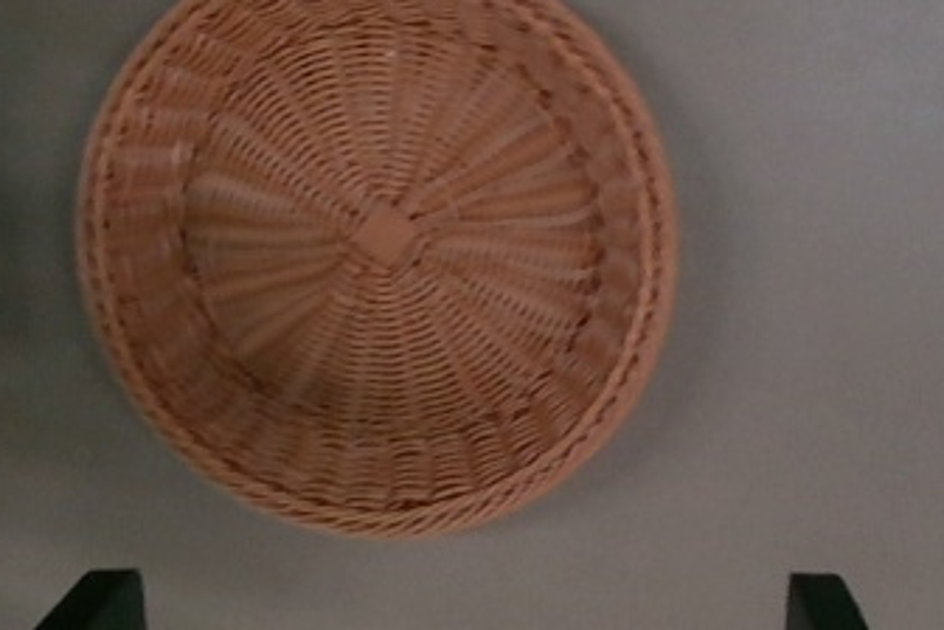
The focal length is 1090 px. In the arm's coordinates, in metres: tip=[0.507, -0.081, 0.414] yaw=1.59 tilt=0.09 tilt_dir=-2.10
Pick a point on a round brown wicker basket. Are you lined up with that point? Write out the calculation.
Round brown wicker basket: pixel (383, 237)
Where the gripper would land: (586, 249)
Error right in the image ≈ -0.105 m
Error up in the image ≈ 0.005 m
Image right, in the arm's axes = (cos(yaw), sin(yaw)) = (cos(1.59), sin(1.59)) = (-0.019, 1.000)
Image up, in the arm's axes = (-sin(yaw), cos(yaw)) = (-1.000, -0.019)
Move = error right · image right + error up · image up = -0.105 · (-0.019, 1.000) + 0.005 · (-1.000, -0.019) = (-0.003, -0.105) m
New position = tip + move = (0.507, -0.081) + (-0.003, -0.105) = (0.504, -0.186) m
Distance to move = √((-0.003)² + (-0.105)²) = 0.105 m
Lined up (within 0.02 m)? 0.105 ≥ 0.02, so no
